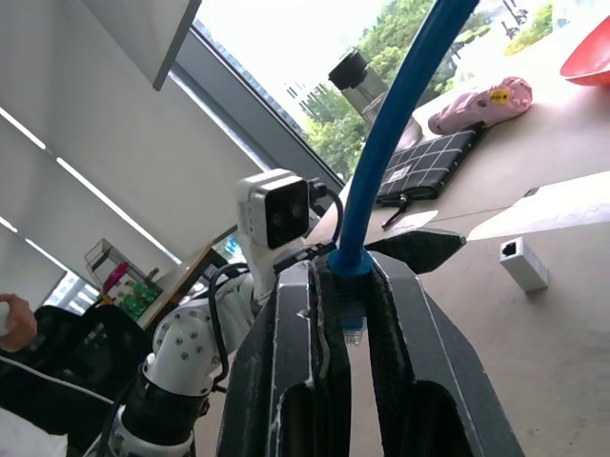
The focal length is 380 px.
Quick one: depth of the point at (554, 257)? Give it in m. Reply in plain English. Answer: The estimated depth of the point at (554, 257) from the camera is 0.271 m.
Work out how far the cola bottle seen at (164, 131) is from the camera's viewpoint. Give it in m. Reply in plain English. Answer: I don't see the cola bottle anywhere in the frame.
please estimate depth for the point at (249, 259)
Give it in m. Reply in plain English. Answer: Measured from the camera, the point at (249, 259) is 0.254 m away.
Point to the white coupler, then give the depth in m. Answer: (524, 264), 0.257 m
